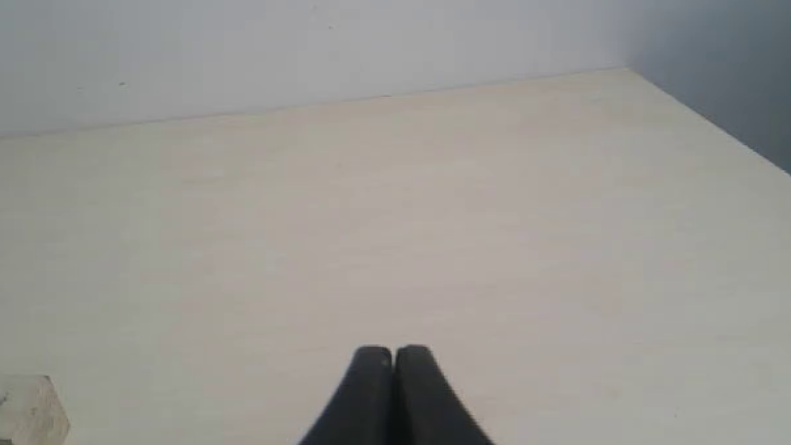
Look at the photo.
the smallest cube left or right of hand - left
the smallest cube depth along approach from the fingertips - 0.141 m
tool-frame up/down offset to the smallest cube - down by 0.123 m
